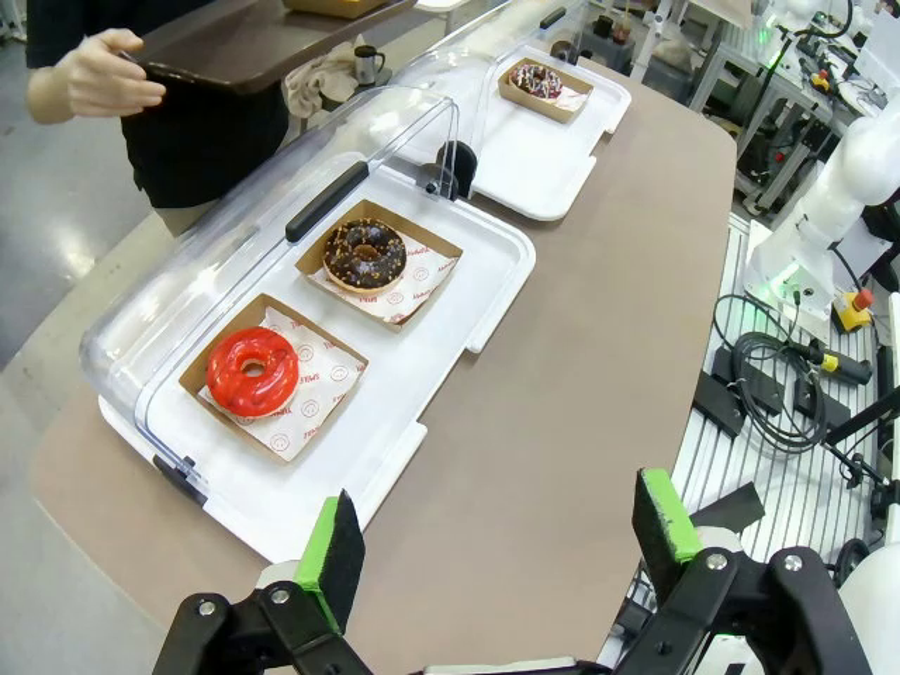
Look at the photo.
ok so the chocolate donut seen at <363, 259> and the red-glazed donut seen at <245, 394>, which one is further away from the camera in this shot
=> the chocolate donut
How distant is the brown cardboard tray seen at <367, 210> from the cardboard box seen at <511, 92>?
=> 37.5cm
Does the chocolate donut seen at <363, 259> measure wider than 20cm across? (Y/N)
=> N
Say which is nearer to the lens: the brown cardboard tray seen at <367, 210> or the cardboard box seen at <511, 92>.
=> the brown cardboard tray
